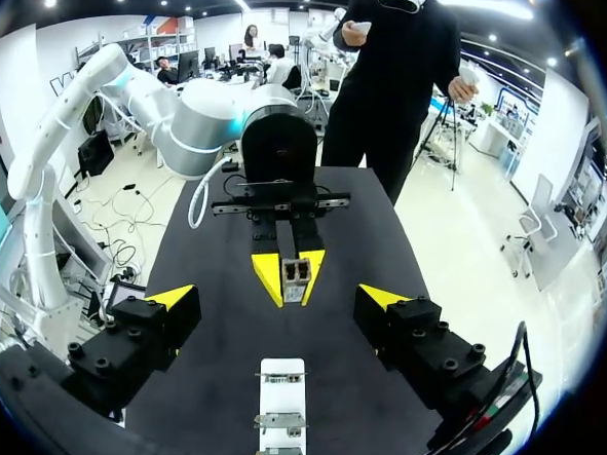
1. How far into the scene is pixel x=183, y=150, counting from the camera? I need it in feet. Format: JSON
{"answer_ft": 1.0}
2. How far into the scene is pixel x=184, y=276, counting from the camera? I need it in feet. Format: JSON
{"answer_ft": 1.5}
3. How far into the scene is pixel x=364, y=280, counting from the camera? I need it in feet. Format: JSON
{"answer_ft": 1.6}
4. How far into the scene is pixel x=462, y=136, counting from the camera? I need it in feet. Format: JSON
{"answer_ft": 7.0}
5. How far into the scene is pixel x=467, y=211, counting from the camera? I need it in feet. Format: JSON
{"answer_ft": 6.2}
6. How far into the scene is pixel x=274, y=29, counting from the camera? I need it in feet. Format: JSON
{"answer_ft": 11.7}
